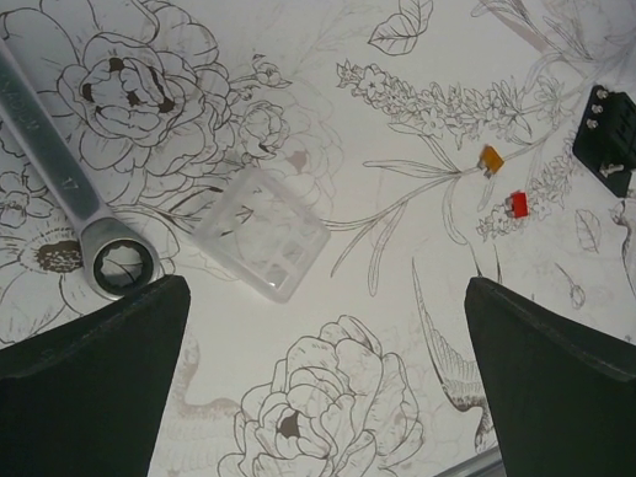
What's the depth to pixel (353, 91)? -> Roughly 29.4 centimeters from the viewpoint.
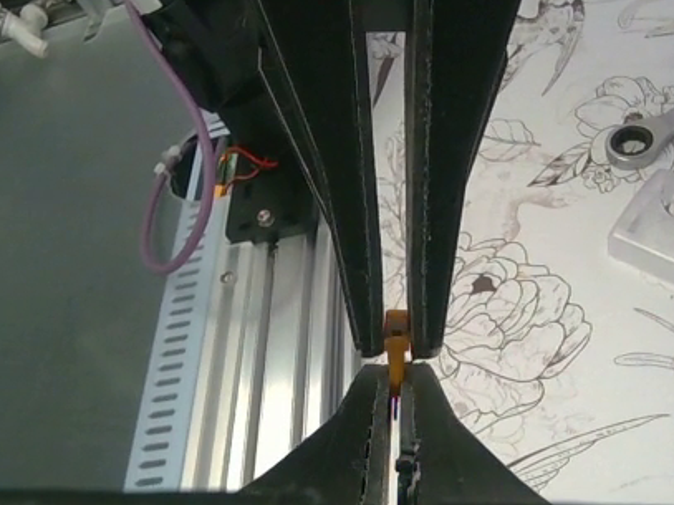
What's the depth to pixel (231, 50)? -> Roughly 46.8 centimeters from the viewpoint.
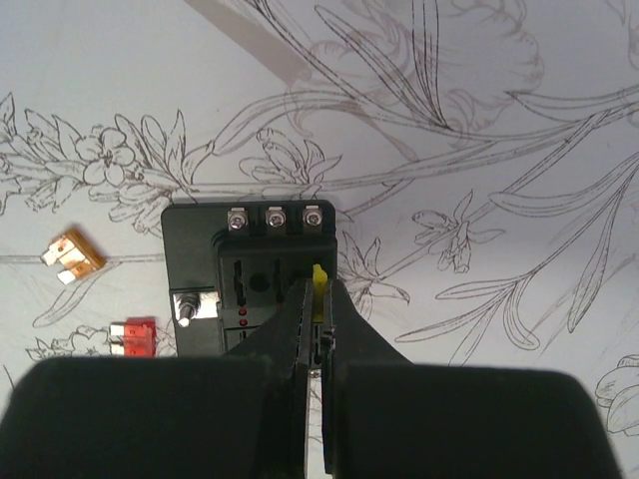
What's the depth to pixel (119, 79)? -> Roughly 14.3 centimeters from the viewpoint.
